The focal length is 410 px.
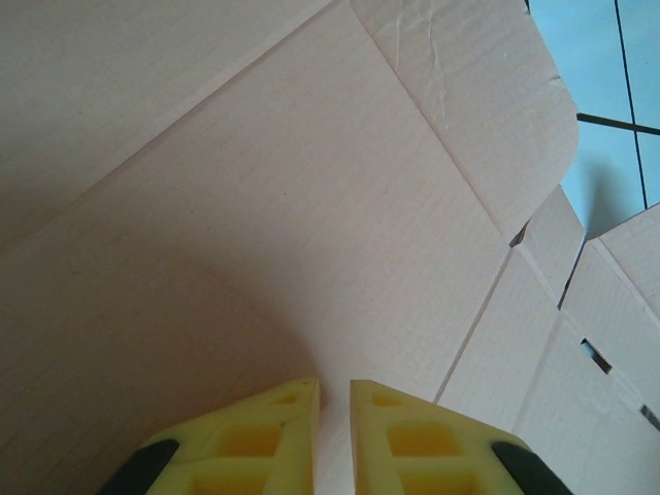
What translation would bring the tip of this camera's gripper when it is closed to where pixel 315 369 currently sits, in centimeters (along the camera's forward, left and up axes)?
(0.6, 0.5, 0.5)

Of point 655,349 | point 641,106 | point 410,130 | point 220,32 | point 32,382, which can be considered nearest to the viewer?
point 32,382

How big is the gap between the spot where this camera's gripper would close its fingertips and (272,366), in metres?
0.016

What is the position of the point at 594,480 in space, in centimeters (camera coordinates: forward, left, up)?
(16.6, -10.9, -9.5)

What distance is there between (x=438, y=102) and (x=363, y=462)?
4.48 inches

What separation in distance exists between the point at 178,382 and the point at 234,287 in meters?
0.022

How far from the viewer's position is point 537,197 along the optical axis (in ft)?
0.535

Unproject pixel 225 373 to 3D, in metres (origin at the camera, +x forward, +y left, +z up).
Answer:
(0.086, 0.022, -0.026)

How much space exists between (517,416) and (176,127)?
14.1 cm

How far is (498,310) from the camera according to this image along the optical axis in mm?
142

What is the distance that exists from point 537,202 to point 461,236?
0.167 feet

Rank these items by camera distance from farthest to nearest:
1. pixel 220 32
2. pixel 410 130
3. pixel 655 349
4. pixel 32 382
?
pixel 655 349
pixel 410 130
pixel 220 32
pixel 32 382

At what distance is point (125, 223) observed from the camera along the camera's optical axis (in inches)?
3.06

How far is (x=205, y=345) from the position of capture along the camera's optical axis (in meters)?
0.084

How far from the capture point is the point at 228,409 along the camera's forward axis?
0.245 feet

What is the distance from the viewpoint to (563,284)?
168mm

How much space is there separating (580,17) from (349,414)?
22.2cm

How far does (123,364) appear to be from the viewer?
75 millimetres

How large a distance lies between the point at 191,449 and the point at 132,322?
0.089ft

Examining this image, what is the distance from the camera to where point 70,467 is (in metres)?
0.069

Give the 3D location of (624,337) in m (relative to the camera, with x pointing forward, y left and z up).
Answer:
(0.193, -0.142, -0.042)

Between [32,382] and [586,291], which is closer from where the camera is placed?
[32,382]

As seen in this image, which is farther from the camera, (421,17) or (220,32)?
(421,17)

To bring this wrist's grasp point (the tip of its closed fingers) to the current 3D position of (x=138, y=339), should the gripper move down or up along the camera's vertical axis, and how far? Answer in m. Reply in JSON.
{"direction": "up", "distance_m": 0.017}

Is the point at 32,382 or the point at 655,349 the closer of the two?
the point at 32,382

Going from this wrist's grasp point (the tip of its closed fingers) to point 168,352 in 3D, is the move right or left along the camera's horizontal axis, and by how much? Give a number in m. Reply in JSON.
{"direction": "left", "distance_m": 0.033}

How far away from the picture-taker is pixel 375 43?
123 mm
